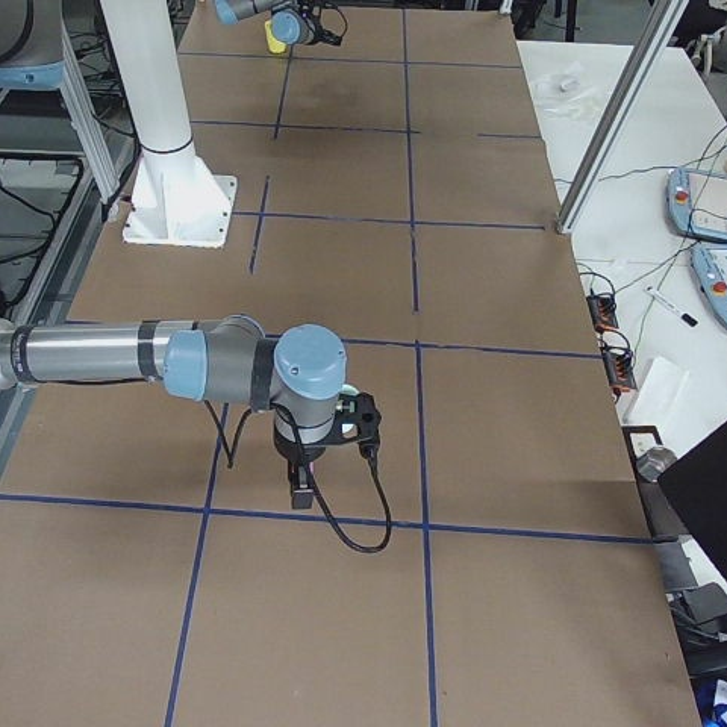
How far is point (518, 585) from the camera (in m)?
0.950
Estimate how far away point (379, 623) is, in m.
0.915
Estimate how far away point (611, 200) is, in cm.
168.0
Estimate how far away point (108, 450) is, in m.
1.094
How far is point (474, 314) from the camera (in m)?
1.292
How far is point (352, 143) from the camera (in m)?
1.669
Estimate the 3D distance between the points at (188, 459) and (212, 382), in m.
0.539
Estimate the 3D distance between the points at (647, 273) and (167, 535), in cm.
137.7
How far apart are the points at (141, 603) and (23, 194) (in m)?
2.269
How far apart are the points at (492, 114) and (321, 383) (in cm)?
154.1
